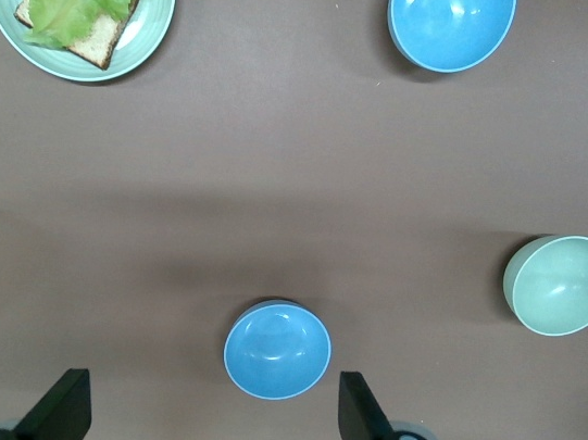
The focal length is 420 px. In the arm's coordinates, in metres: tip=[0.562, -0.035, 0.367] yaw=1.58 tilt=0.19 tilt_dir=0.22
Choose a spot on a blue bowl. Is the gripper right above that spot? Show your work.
Blue bowl: at (277, 350)
Where the gripper would land: (223, 190)
Offset right in the image ≈ 0.067 m
Offset up in the image ≈ -0.216 m
Image right, in the arm's axes = (cos(yaw), sin(yaw)) = (cos(1.58), sin(1.58)) = (-0.009, 1.000)
Image up, in the arm's axes = (-sin(yaw), cos(yaw)) = (-1.000, -0.009)
Move = offset right × image right + offset up × image up = 0.067 × (-0.009, 1.000) + (-0.216) × (-1.000, -0.009) = (0.215, 0.069) m
New position = tip + move = (0.562, -0.035) + (0.215, 0.069) = (0.777, 0.034) m
Distance to move = √(0.215² + 0.069²) = 0.226 m
Lined up (within 0.02 m)? 0.226 ≥ 0.02, so no
